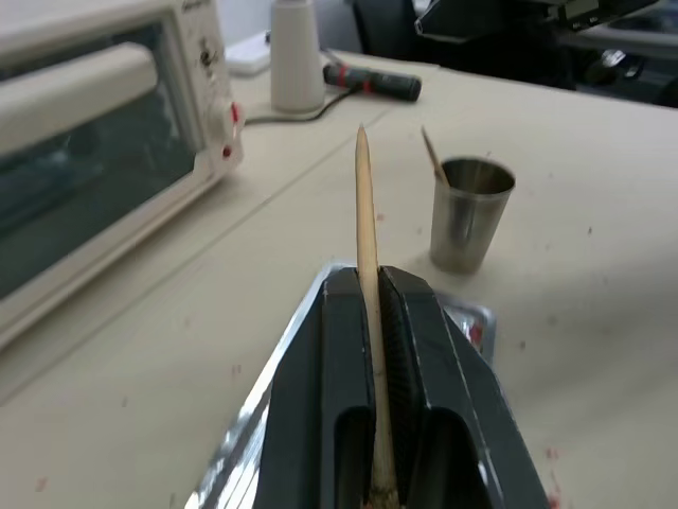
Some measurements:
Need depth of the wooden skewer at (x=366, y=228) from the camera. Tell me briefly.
Estimated at 11.0 cm.
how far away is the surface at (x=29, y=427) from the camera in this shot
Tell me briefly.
About 25.0 cm from the camera.
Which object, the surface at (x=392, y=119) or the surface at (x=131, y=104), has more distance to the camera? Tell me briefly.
Probably the surface at (x=392, y=119).
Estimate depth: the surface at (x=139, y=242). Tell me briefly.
Looks like 37.9 cm.
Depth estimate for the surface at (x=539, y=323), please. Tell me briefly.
Around 29.8 cm.
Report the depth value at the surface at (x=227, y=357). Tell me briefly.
Maybe 28.6 cm.
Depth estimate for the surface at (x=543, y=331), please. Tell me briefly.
Looks like 29.3 cm.
